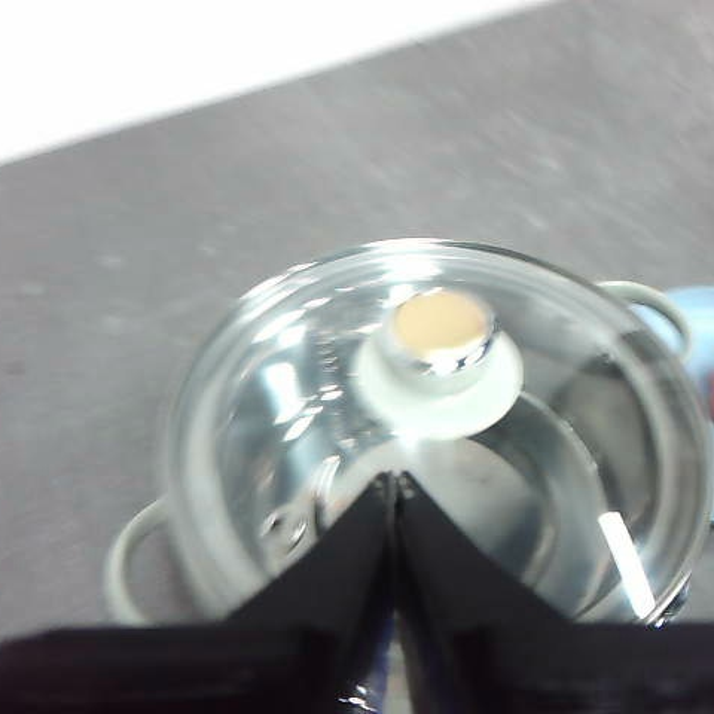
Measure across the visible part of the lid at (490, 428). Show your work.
True size ≈ 24.4 cm
Endpoints: (169, 424), (706, 432)
Size in the image = √((706 - 169)² + (432 - 424)²) = 537 px
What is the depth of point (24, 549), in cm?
42.1
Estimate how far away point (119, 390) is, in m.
0.499
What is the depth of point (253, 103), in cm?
73.6
